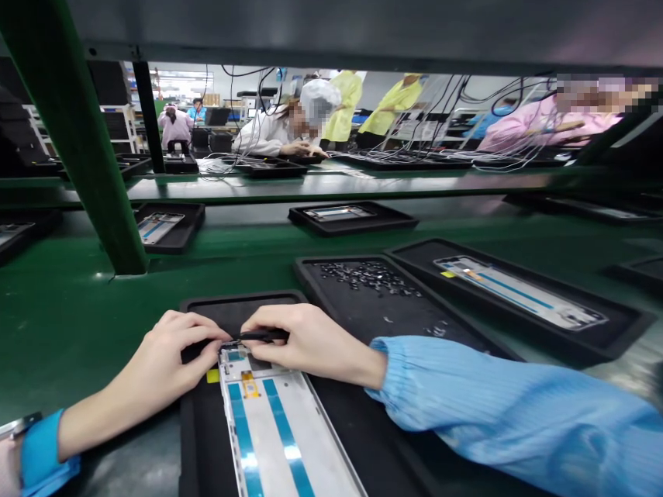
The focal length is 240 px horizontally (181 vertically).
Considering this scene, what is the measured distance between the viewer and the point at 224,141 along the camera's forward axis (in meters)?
2.81

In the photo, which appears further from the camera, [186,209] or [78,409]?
[186,209]

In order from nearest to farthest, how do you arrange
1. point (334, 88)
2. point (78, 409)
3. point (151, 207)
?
point (78, 409)
point (151, 207)
point (334, 88)

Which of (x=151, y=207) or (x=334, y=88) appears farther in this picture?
(x=334, y=88)

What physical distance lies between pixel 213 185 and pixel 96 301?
73.4 centimetres

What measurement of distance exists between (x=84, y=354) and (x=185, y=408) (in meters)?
0.13

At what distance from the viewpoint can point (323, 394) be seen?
0.757 ft

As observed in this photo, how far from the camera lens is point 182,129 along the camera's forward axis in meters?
3.19

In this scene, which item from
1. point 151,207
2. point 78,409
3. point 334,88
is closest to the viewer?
point 78,409

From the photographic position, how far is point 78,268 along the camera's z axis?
0.26 meters

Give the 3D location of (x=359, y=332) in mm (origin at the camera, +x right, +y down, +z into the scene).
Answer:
(26, 121, 307)

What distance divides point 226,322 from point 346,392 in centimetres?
13.2

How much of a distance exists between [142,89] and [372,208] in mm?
807

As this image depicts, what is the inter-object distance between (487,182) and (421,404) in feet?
5.32

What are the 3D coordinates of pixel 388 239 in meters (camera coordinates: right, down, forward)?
(0.100, -0.024, 0.569)

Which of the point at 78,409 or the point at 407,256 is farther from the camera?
the point at 407,256

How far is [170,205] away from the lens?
1.667ft

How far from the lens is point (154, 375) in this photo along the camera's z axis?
0.15 m

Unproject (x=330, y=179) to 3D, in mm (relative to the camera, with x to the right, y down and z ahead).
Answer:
(-17, -1391, 3999)

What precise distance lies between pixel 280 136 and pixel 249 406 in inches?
57.87

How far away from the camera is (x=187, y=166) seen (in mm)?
819

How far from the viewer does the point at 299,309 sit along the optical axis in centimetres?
22.4

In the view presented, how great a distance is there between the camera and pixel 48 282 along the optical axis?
218 mm
